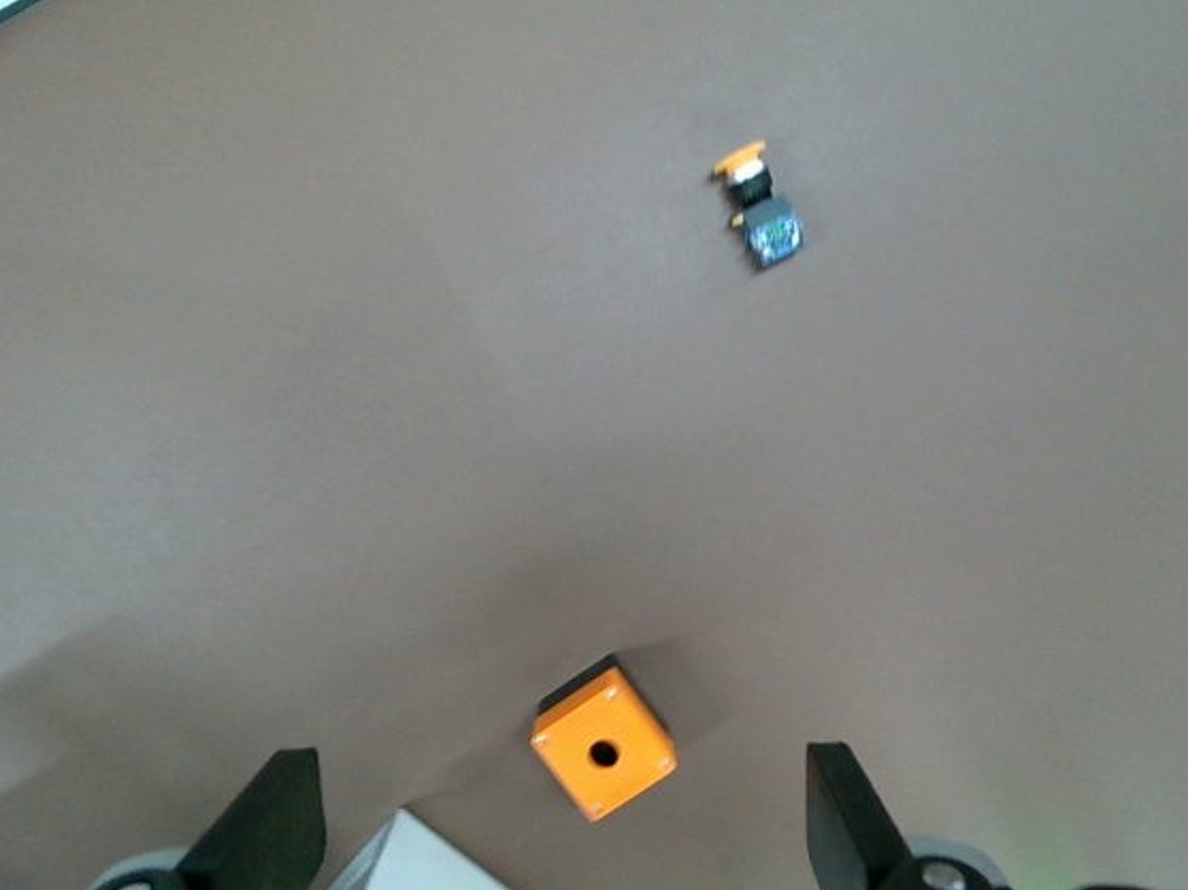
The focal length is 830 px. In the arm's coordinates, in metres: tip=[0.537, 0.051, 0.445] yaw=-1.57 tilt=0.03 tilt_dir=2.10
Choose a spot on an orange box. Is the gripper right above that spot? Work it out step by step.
Orange box: at (601, 742)
Going straight down, the gripper lands at: (613, 461)
Gap right in the image ≈ -0.011 m
Gap up in the image ≈ -0.196 m
Image right, in the arm's axes = (cos(yaw), sin(yaw)) = (cos(-1.57), sin(-1.57)) = (0.001, -1.000)
Image up, in the arm's axes = (-sin(yaw), cos(yaw)) = (1.000, 0.001)
Move = gap right × image right + gap up × image up = -0.011 × (0.001, -1.000) + (-0.196) × (1.000, 0.001) = (-0.196, 0.011) m
New position = tip + move = (0.537, 0.051) + (-0.196, 0.011) = (0.341, 0.062) m
Distance to move = √((-0.196)² + 0.011²) = 0.196 m
Lined up (within 0.02 m)? 0.196 ≥ 0.02, so no
